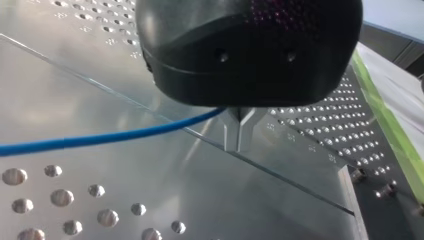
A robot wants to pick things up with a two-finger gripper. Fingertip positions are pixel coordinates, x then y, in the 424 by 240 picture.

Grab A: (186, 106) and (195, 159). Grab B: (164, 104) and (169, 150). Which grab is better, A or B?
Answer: A

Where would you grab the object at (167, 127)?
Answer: [[138, 118], [225, 135]]

